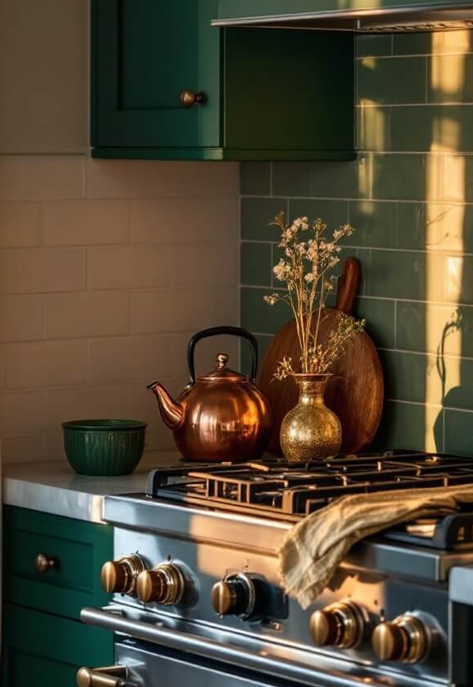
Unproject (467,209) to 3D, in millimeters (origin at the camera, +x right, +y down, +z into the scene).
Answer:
(454, -264, 3320)

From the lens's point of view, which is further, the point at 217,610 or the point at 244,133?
the point at 244,133

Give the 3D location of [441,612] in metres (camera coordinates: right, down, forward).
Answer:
(0.30, 0.39, 2.47)

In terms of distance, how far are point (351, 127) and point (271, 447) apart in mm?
699

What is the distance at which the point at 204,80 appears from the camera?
335 centimetres

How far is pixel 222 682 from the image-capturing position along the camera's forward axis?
9.26 feet

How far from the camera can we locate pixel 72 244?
363 cm

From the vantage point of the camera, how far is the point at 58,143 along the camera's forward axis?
11.7 ft

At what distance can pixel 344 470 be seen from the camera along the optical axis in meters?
3.11

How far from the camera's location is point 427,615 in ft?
8.17

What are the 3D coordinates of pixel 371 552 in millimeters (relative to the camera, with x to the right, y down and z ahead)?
(203, 314, 2556)

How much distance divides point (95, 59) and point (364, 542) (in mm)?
1456

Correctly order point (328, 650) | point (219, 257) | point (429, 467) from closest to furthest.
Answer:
point (328, 650), point (429, 467), point (219, 257)

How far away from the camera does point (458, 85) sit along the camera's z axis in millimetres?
3321

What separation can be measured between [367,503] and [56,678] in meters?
0.95

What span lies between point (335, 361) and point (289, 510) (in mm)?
801

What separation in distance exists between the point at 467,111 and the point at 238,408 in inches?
28.9

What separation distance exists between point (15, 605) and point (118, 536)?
1.38 feet

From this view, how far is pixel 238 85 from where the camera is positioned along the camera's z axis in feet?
11.0

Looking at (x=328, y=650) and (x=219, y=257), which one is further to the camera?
(x=219, y=257)

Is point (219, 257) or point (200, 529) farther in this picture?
point (219, 257)

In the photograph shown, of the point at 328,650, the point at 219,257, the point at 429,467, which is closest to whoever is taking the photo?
the point at 328,650

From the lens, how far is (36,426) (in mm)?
3595
